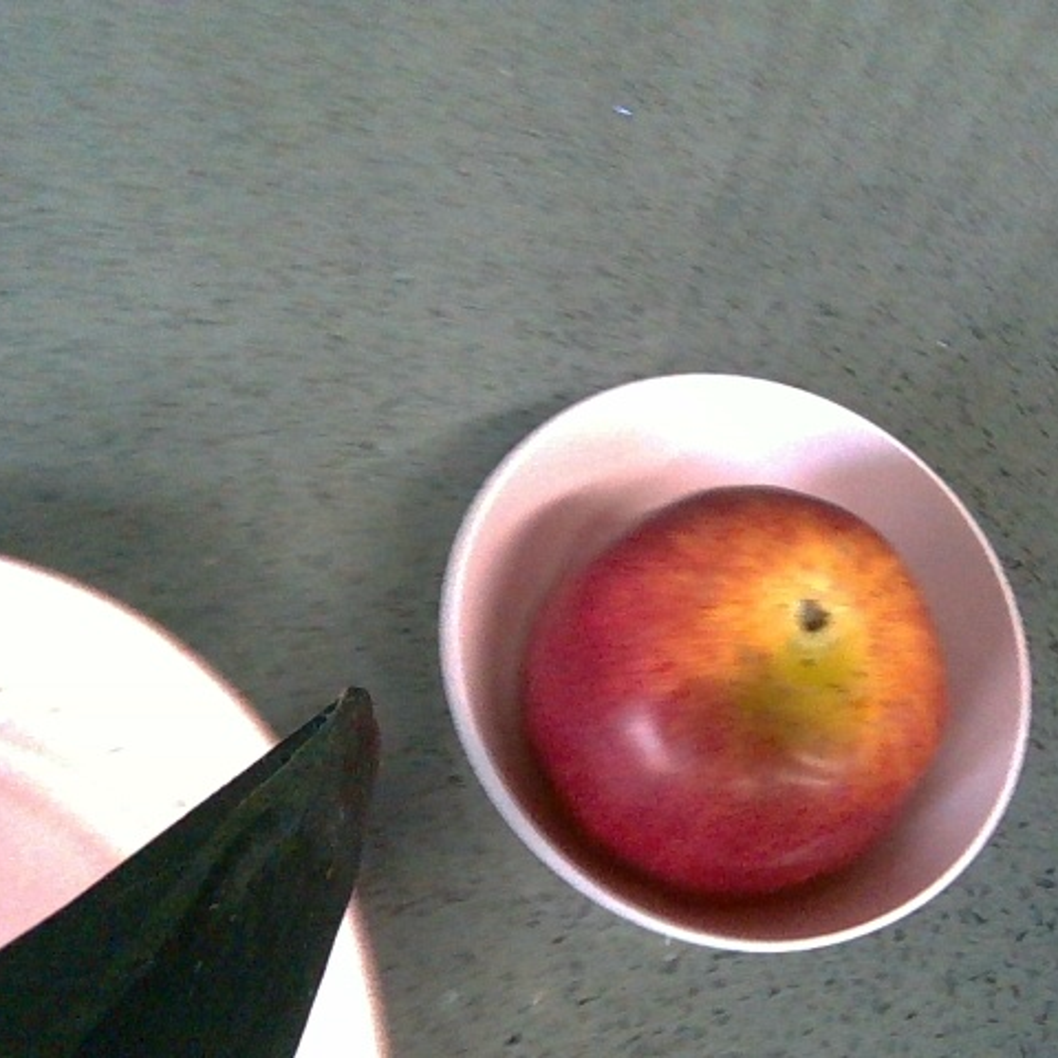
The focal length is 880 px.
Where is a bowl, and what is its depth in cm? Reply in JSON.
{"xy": [545, 519], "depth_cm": 18.7}
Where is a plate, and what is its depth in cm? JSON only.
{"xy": [5, 715], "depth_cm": 17.2}
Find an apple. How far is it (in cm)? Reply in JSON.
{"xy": [732, 686], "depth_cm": 13.9}
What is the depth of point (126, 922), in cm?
6.6
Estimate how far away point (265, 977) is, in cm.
7.8
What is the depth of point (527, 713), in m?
0.170
